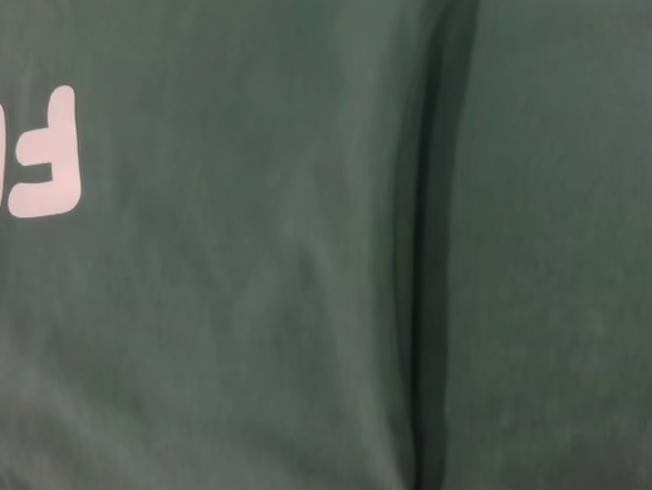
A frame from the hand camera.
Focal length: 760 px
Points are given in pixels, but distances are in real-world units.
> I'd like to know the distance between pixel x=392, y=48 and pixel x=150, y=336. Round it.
about 12 centimeters
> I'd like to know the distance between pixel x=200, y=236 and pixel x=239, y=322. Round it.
about 3 centimeters
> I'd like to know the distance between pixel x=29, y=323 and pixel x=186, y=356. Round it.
about 7 centimeters
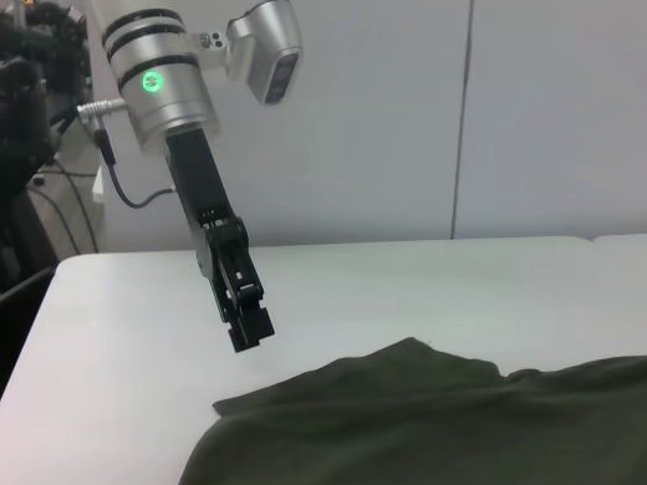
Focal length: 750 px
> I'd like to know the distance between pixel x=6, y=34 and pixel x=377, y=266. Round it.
about 98 centimeters
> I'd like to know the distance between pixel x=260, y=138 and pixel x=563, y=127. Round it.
about 35 centimeters
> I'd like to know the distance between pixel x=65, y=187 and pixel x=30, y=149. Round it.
about 33 centimeters
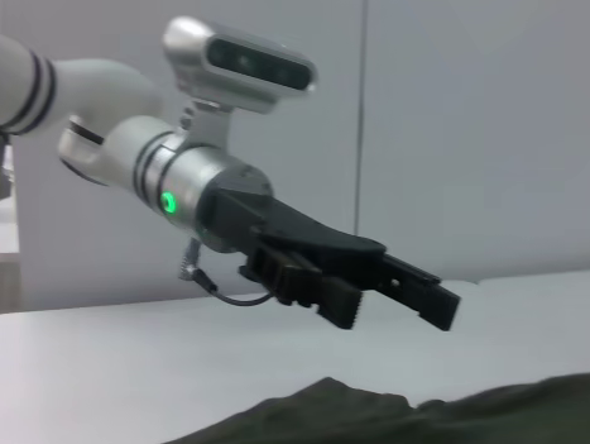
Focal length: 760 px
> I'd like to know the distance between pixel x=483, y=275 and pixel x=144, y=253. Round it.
about 45 centimeters
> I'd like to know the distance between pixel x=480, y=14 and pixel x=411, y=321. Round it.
about 39 centimeters
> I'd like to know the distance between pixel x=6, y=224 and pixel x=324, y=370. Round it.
about 91 centimeters
